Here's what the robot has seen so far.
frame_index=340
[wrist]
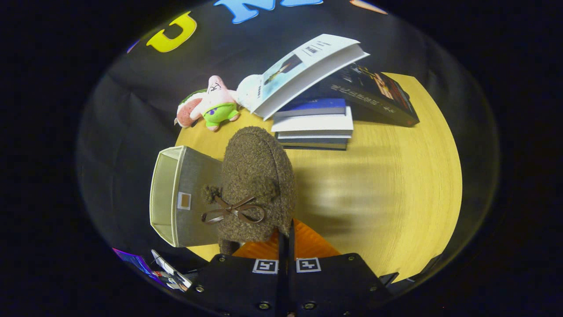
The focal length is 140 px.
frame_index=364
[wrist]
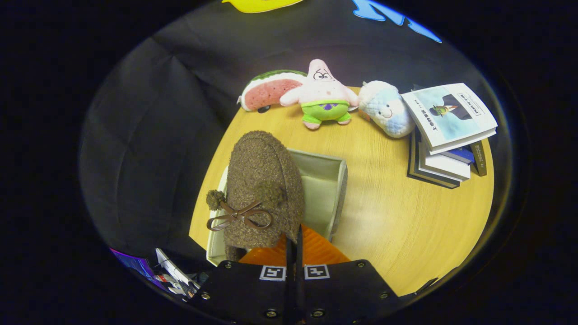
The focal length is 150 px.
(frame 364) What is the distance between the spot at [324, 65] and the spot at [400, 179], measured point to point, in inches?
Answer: 17.4
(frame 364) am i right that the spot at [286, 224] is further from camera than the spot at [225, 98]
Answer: No.
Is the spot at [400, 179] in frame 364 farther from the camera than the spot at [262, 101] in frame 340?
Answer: Yes.
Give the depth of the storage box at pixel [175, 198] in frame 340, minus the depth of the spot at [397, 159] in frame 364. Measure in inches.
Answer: -3.4
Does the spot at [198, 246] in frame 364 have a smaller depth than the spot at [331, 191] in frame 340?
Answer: No.
